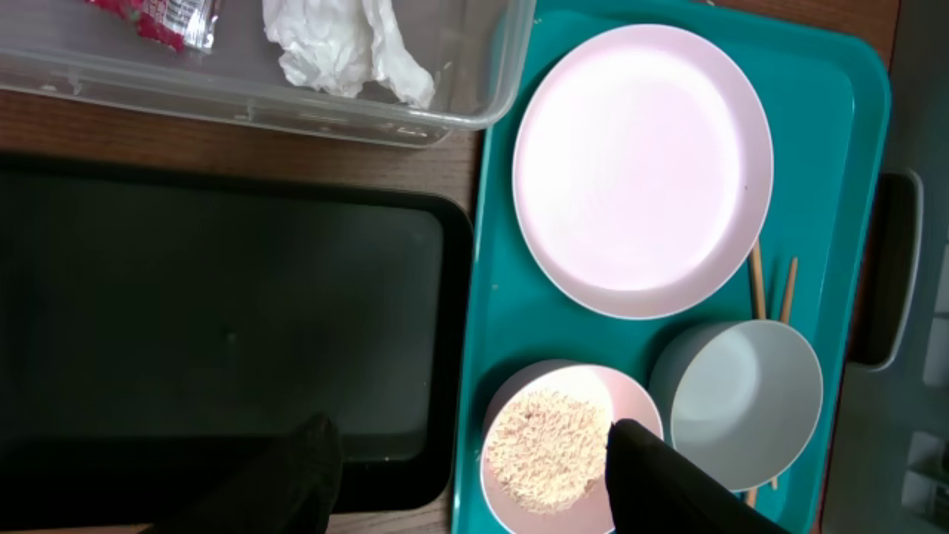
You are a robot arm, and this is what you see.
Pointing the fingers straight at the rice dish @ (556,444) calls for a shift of 5 centimetres to the right and 17 centimetres down.
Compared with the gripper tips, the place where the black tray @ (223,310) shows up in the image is higher.
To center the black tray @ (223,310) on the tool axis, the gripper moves 15 centimetres to the left and 7 centimetres down.
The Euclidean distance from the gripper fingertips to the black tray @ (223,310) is 24 centimetres.
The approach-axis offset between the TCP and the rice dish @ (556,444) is 17 centimetres.
